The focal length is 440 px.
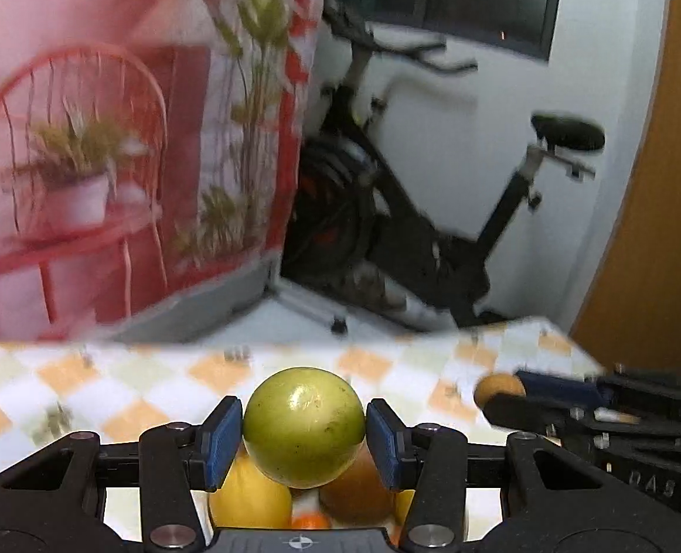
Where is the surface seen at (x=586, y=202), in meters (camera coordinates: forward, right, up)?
(1.279, 0.822, 0.255)

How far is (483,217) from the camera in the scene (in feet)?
4.779

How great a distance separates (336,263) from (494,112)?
749mm

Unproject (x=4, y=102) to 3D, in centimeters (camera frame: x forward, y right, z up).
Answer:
(49.4, -51.3, 28.7)

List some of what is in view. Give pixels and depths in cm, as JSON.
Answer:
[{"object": "exercise bike", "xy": [427, 236], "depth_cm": 115.7}, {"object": "green round fruit", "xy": [304, 426], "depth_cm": 14.0}, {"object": "brown fruit", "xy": [357, 494], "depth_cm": 27.9}, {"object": "yellow lemon", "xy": [252, 499], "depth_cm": 24.7}]

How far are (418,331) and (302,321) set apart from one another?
0.398 m

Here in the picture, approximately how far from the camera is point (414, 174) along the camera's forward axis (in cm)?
153.3

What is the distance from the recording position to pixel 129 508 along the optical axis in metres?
0.269

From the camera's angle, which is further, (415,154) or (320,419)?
(415,154)

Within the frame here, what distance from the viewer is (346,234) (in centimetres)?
141.4

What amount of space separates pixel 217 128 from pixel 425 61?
2.466ft

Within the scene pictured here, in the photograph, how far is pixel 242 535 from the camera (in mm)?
57

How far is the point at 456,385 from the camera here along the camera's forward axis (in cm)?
48.6

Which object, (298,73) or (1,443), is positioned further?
(298,73)

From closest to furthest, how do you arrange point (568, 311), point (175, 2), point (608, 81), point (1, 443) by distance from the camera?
1. point (1, 443)
2. point (175, 2)
3. point (608, 81)
4. point (568, 311)

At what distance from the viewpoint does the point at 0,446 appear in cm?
27.2

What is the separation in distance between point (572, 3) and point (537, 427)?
1.485 meters

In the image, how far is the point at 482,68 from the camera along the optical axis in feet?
4.262
